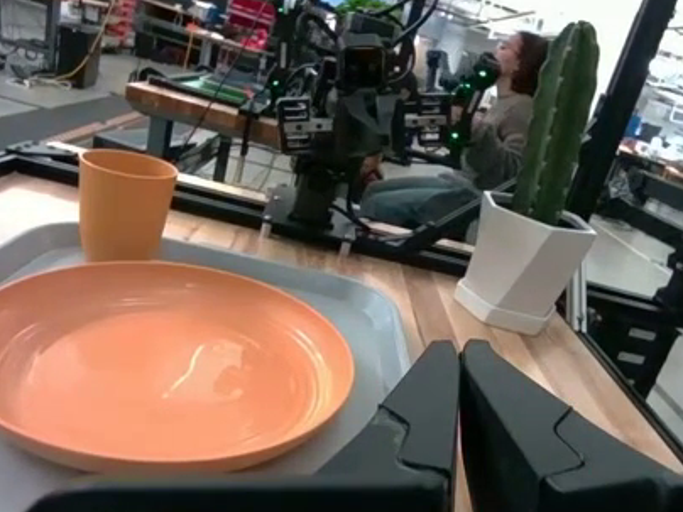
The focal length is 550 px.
**Question:** Estimate the extra distance from the camera to the point at column 154, row 85 compared with the plate at column 147, row 362. No need to be exact.
**Answer:** ~146 cm

**Question:** Give me the depth of the point at column 379, row 250. No need to be exact.
**Answer:** ~78 cm

**Question:** Quick one: depth of the point at column 337, row 360? No need to be exact.
**Answer:** ~43 cm

**Question:** Hey, which is nearer the camera, the point at column 382, row 70 or the point at column 202, row 195?
**Answer:** the point at column 382, row 70

**Question:** How much distance separates the camera from the point at column 482, row 308? No need to be exact.
**Answer:** ~65 cm

**Question:** How much distance lies between the point at column 482, row 308 and the plate at column 147, row 362, point to point? No need to be exact.
**Answer:** ~39 cm

**Question:** Give me the depth of the point at column 587, row 362. No need to be exact.
**Answer:** ~61 cm

**Question:** Not the pixel distance, the real one: how far is the point at column 202, row 195 from the point at column 382, row 70? No need to be exact.
**Answer:** ~34 cm

